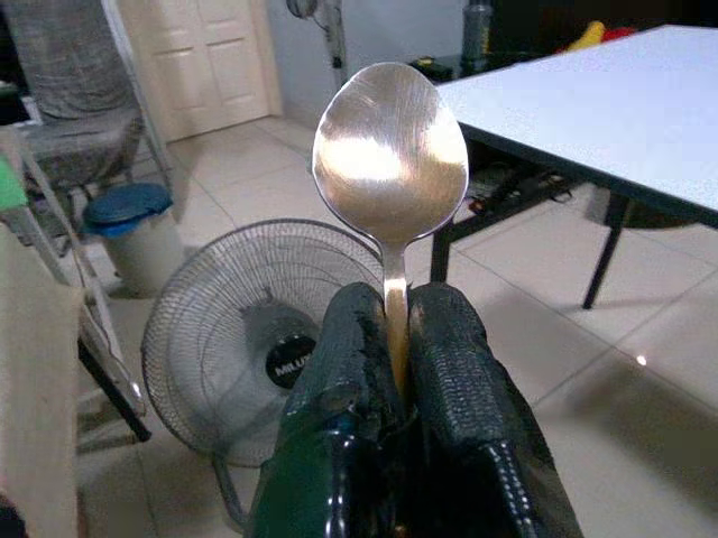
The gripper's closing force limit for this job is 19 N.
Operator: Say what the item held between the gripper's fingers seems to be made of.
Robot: It seems to be made of shiny metal.
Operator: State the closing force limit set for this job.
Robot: The closing force limit is 19 N.
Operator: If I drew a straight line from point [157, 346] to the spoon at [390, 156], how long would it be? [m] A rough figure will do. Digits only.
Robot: 0.68
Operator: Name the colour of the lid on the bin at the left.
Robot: The bin's lid is blue.
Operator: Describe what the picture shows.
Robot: A gripper with two dark fingers holds a spoon upright in a tiled room, with a fan, a white-topped table, a covered bin and a chair in the background.
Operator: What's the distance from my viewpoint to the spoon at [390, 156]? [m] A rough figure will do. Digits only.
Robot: 0.12
